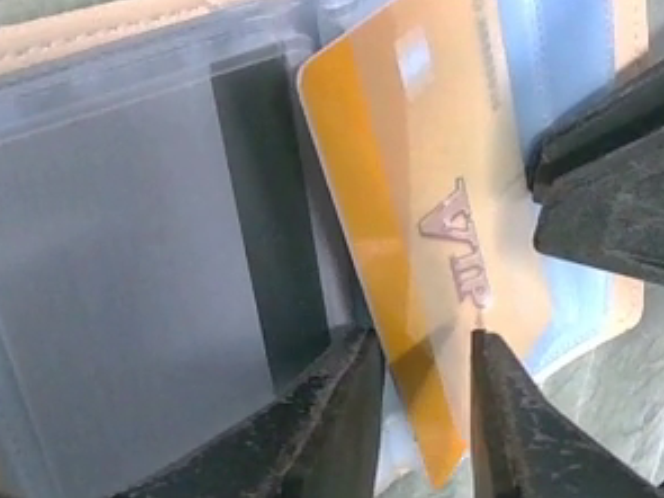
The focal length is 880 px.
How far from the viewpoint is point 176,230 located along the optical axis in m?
0.134

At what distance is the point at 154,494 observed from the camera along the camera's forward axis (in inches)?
3.19

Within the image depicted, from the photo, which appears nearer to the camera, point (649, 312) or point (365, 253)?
point (365, 253)

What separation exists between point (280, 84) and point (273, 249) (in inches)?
1.03

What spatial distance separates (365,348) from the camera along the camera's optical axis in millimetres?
146

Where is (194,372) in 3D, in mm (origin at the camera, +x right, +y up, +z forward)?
(-21, -19, 142)

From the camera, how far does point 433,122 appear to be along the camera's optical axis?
15.3cm

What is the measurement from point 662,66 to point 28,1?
0.111m

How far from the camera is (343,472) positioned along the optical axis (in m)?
0.087

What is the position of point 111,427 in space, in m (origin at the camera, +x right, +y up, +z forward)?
(-0.032, -0.026, 0.137)

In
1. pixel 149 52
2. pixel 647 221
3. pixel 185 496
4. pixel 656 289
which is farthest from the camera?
pixel 656 289

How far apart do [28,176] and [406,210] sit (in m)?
0.060

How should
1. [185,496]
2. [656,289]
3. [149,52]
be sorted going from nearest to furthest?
[185,496]
[149,52]
[656,289]

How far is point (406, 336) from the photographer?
0.517 feet

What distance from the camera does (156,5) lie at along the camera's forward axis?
0.126 meters

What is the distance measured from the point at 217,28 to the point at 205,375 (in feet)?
0.175

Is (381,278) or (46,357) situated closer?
(46,357)

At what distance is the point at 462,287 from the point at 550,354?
0.046 meters

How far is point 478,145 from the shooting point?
16.1 centimetres

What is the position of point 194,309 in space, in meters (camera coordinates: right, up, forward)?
(-0.020, -0.009, 0.139)

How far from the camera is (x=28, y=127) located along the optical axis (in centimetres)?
11.9

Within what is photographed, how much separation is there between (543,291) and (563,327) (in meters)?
0.017
